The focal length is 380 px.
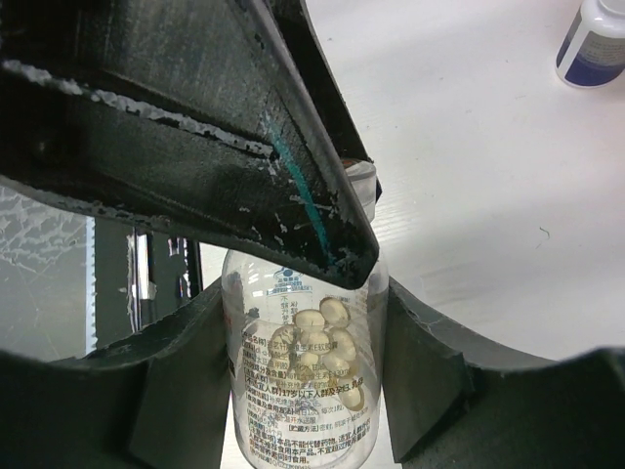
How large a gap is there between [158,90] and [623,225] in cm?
34.1

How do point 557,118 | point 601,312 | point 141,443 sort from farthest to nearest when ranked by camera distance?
point 557,118 → point 601,312 → point 141,443

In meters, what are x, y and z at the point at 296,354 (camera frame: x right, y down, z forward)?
(-0.004, 0.031, 0.101)

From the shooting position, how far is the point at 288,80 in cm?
6.7

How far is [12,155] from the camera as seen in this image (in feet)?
0.220

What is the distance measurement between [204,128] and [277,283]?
45mm

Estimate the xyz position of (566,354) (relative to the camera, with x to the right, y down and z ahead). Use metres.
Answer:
(0.186, 0.086, 0.276)

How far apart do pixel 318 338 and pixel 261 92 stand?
6.3 cm

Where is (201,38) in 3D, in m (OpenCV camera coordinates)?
(-0.019, -0.034, 0.065)

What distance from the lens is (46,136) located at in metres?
0.070

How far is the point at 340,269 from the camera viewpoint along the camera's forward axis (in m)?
0.084

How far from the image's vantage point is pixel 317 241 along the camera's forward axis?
8.1 cm

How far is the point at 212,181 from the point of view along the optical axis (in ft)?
0.248

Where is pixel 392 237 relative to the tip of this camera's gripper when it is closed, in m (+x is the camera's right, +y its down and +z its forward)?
(0.071, -0.015, 0.183)

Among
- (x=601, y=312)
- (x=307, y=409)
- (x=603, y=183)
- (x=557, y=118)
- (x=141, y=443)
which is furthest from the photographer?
(x=557, y=118)

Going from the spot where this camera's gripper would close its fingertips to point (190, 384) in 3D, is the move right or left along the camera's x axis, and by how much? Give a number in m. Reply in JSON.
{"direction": "left", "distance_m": 0.025}

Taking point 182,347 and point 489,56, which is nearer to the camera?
point 182,347

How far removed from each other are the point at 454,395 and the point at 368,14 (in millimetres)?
421

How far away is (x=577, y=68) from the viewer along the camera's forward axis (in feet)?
0.987

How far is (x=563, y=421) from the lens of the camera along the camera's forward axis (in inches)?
1.69

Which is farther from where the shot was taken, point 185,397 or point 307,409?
point 307,409

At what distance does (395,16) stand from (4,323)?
543 mm

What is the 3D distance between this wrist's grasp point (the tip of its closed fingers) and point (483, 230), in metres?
0.218

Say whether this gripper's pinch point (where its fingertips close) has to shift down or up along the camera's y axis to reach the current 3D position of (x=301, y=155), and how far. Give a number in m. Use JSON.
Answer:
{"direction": "up", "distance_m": 0.032}

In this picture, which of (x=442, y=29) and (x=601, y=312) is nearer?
(x=601, y=312)

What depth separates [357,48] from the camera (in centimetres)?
38.9

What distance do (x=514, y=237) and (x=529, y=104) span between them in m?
0.120
